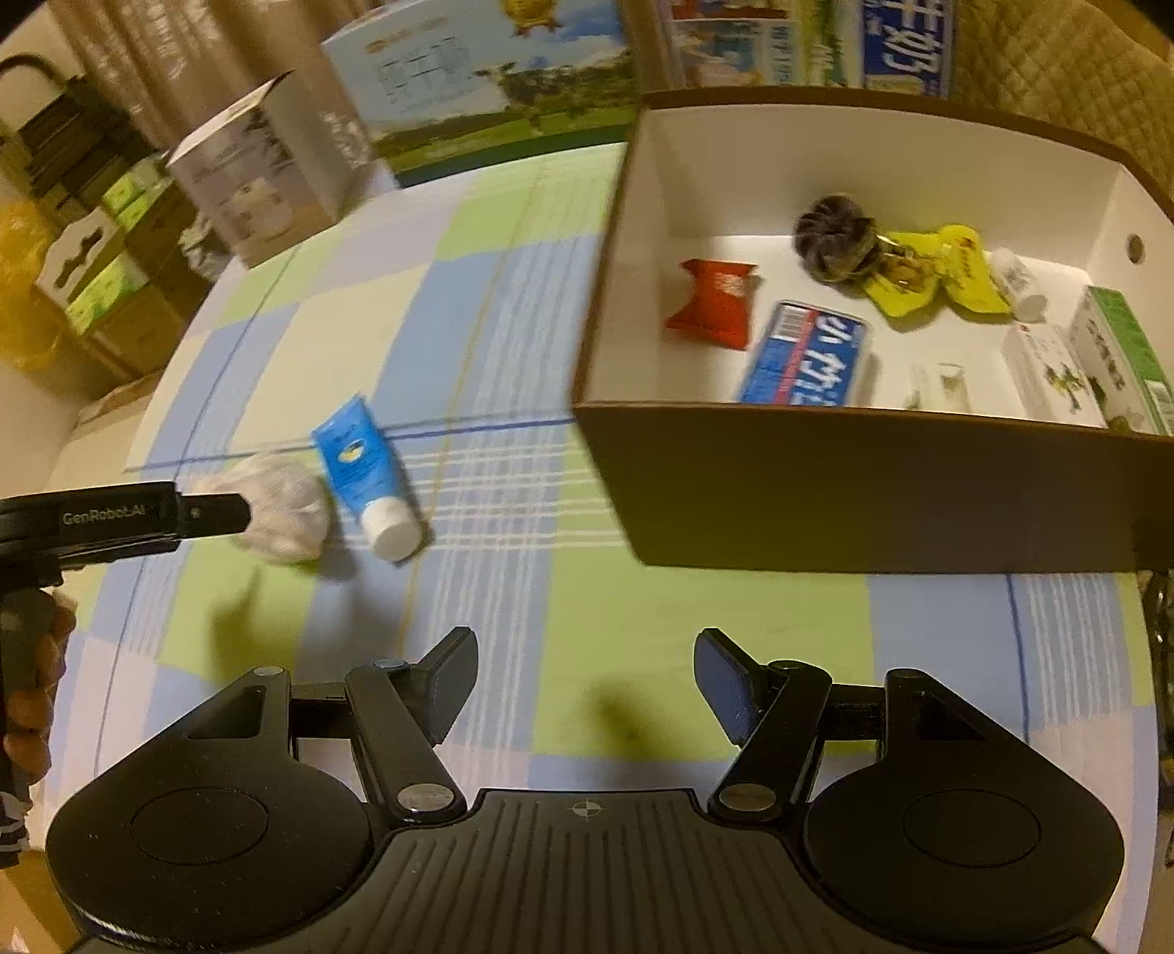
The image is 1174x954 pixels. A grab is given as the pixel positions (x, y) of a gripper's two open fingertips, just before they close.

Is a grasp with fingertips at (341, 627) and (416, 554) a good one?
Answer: No

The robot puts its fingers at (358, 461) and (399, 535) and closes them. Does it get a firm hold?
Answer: No

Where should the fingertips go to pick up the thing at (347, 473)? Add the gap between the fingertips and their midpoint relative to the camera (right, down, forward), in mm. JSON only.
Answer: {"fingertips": [[335, 532], [421, 459]], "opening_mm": 68, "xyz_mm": [-120, -8, 303]}

